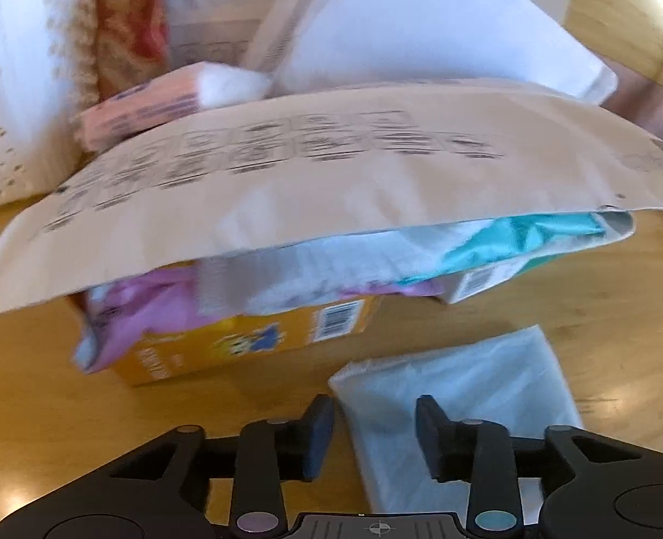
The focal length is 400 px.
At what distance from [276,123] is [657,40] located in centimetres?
40.8

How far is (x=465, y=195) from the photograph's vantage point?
89 mm

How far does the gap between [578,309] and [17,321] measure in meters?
0.322

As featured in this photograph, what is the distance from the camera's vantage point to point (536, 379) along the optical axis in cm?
17.0

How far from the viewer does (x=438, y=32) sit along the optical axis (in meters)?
0.175

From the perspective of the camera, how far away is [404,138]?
10.7cm

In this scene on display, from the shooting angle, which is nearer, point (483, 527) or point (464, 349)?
point (483, 527)

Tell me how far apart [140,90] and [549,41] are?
20.7cm

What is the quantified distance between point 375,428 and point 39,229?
0.471 ft

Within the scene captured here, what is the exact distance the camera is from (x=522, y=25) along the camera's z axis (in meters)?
0.173

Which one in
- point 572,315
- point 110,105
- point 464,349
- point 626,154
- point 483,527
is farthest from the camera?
point 572,315

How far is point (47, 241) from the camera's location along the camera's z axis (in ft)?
0.292

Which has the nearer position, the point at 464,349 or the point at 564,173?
the point at 564,173

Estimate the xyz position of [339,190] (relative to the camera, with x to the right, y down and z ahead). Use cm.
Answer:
(0.2, -1.8, 9.0)

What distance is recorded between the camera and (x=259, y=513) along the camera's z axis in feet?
0.202

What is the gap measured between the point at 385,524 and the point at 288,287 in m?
0.070

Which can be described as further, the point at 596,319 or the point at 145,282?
the point at 596,319

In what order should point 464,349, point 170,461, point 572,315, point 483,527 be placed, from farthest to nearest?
point 572,315 → point 464,349 → point 170,461 → point 483,527

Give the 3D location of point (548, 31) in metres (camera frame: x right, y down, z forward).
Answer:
(0.116, -0.137, 0.176)

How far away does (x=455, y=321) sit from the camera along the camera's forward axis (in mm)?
202

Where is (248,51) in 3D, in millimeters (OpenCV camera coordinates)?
(-45, -115, 191)

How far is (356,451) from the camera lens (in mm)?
155

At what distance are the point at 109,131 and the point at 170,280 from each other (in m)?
0.088
